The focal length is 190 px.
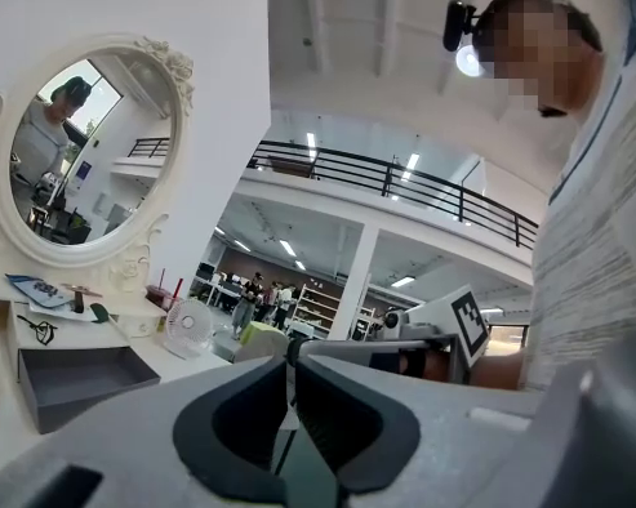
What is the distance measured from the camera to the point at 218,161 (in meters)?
0.771

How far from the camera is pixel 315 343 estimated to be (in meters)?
0.130

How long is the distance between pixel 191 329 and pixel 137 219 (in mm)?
394

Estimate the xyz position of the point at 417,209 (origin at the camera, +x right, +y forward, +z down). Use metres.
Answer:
(1.488, 2.777, -0.663)

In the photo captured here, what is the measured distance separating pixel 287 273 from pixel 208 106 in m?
5.090

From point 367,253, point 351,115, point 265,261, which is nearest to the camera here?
point 367,253

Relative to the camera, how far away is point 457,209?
3084mm

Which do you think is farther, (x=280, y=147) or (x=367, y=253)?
(x=280, y=147)

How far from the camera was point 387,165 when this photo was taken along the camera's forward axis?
329.6 cm

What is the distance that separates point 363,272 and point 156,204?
94.60 inches

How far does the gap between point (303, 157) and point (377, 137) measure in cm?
178.6

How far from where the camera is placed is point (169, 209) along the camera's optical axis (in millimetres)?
572

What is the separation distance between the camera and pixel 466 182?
397.3 centimetres

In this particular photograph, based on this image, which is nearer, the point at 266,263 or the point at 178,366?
the point at 178,366

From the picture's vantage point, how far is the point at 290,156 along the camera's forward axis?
347.0 cm

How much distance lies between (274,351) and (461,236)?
299.5 centimetres

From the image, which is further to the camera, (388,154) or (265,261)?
(265,261)

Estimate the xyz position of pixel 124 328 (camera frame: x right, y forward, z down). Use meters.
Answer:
(-0.550, 0.380, 0.214)

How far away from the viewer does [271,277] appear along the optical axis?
5.467 meters

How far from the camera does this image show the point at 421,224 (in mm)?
2739

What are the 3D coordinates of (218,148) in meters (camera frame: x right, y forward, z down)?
(-0.426, 0.735, -0.471)

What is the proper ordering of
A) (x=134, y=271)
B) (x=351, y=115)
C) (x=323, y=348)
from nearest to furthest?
1. (x=323, y=348)
2. (x=134, y=271)
3. (x=351, y=115)

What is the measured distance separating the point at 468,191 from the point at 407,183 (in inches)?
46.25
